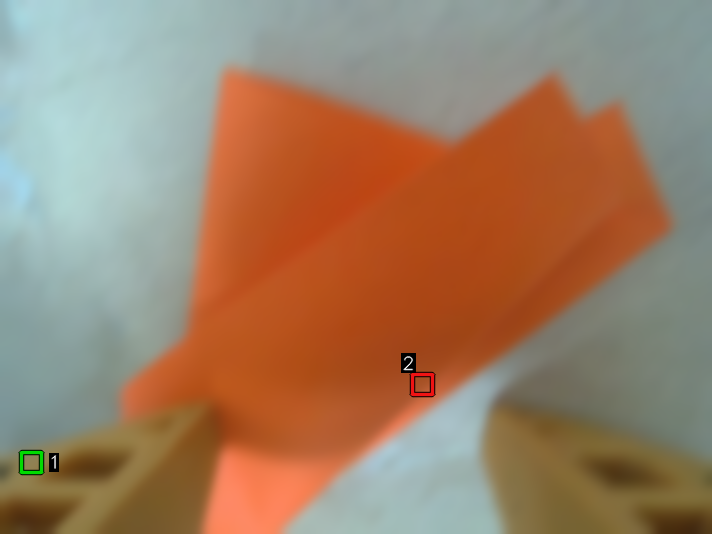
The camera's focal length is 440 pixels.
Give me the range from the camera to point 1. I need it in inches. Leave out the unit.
2.6
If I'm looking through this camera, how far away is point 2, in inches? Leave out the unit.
3.0
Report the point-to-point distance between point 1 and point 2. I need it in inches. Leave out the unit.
2.5
